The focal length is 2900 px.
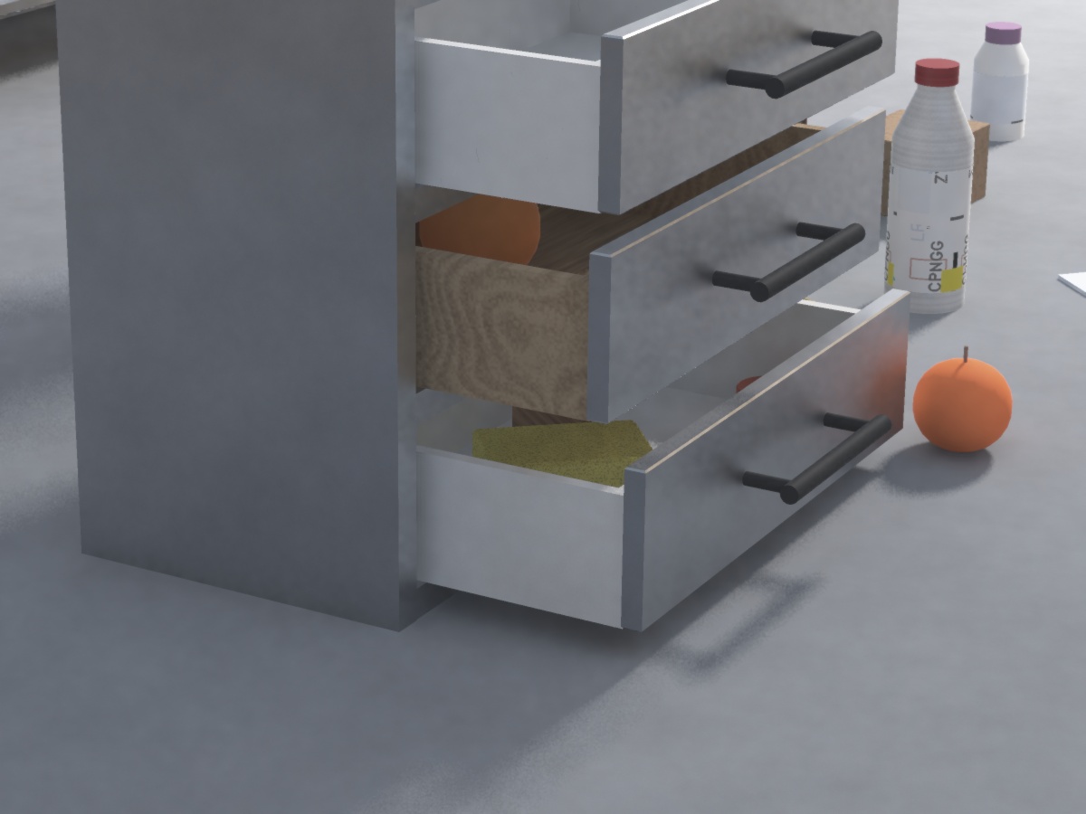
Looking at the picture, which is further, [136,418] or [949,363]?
[949,363]

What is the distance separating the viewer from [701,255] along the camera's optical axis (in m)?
1.497

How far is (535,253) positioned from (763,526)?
0.232m

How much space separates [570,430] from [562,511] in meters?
0.185

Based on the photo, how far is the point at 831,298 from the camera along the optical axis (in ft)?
6.699

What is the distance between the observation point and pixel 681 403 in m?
1.775

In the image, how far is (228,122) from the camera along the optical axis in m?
1.461

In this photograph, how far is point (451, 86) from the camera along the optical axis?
1.423 metres

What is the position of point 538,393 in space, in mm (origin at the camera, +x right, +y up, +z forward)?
(-2, 7, 1452)

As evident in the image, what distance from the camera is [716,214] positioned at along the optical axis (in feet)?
4.932

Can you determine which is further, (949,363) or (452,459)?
(949,363)

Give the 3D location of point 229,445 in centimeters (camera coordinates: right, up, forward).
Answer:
(-16.4, -2.0, 152.3)

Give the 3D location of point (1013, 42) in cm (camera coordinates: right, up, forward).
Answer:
(39.4, 30.6, 243.5)

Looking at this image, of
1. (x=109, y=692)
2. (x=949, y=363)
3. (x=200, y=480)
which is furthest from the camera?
(x=949, y=363)

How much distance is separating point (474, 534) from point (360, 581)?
0.213ft

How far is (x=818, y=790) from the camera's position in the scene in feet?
4.409

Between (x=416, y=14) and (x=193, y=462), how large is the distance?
0.279 metres

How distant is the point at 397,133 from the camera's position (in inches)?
55.70

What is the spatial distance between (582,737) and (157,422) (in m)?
0.308

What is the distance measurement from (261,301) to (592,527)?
0.205 m

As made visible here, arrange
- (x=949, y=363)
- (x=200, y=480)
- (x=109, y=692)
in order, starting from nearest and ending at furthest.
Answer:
(x=109, y=692)
(x=200, y=480)
(x=949, y=363)

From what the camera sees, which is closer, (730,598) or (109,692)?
(109,692)

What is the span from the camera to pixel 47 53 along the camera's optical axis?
2719 mm
